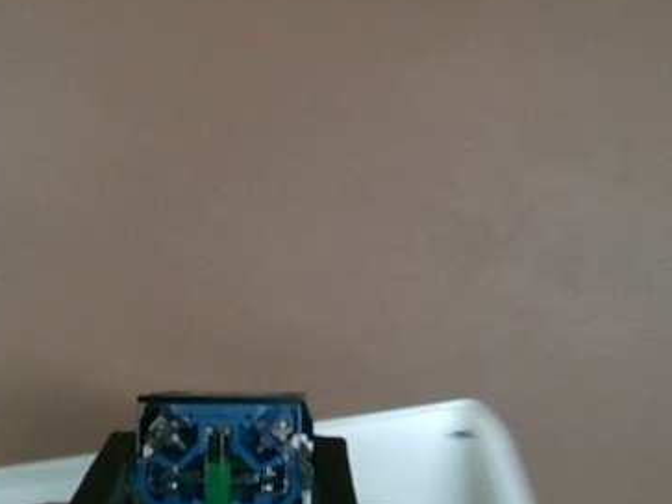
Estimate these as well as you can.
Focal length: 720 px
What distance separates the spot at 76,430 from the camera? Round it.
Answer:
I'd say 17 in.
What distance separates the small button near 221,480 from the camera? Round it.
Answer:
I'd say 5 in.
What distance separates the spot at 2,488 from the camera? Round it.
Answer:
I'd say 10 in.
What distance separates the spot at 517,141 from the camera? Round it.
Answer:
I'd say 17 in.
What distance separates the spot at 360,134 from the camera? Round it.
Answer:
I'd say 17 in.
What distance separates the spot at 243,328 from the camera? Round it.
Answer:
I'd say 17 in.
